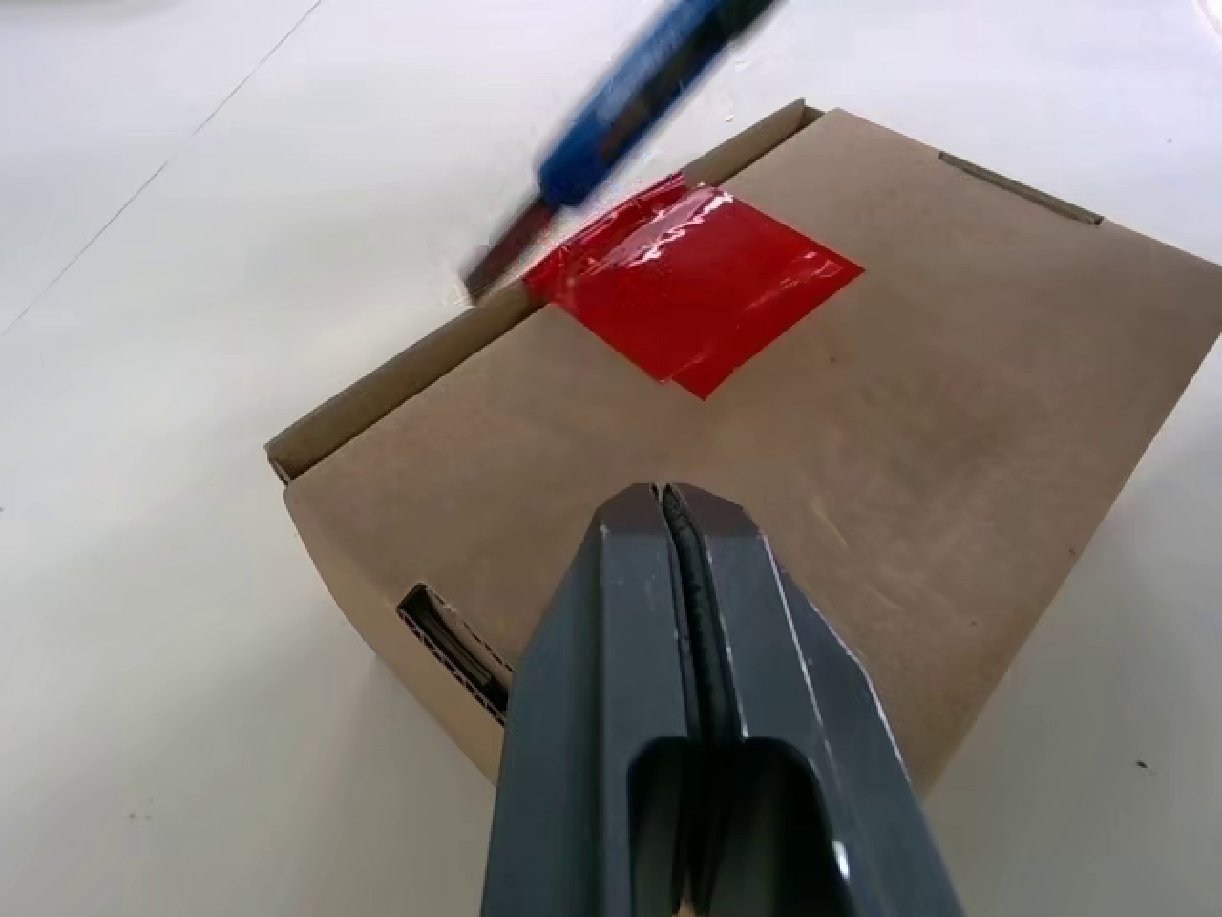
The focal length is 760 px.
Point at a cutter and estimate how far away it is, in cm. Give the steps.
Position in the image: (621, 106)
Edges: (579, 106), (629, 154)
Size in the image = √((629 − 579)² + (154 − 106)²) = 69 px
Real size ≈ 1.2 cm
Depth = focal length × real size / size in the image = 760 × 1.2 / 69 = 13.2 cm
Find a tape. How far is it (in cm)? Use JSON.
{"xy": [692, 277], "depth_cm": 14.0}
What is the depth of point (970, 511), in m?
0.110
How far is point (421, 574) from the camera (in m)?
0.102
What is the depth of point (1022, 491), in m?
0.112
